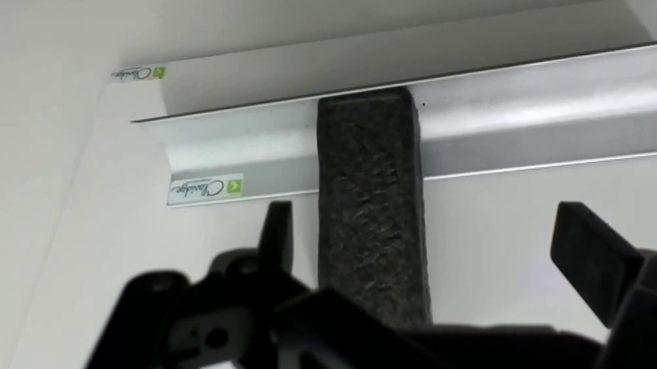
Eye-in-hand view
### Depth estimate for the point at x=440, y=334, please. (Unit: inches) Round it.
4 inches.

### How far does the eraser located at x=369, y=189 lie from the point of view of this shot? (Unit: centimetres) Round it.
23 centimetres.

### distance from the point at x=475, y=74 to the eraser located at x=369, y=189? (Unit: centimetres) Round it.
8 centimetres.

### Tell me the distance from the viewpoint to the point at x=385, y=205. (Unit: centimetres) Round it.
23 centimetres.

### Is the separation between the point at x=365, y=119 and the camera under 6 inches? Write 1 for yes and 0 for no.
0

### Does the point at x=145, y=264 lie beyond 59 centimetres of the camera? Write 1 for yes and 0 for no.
0

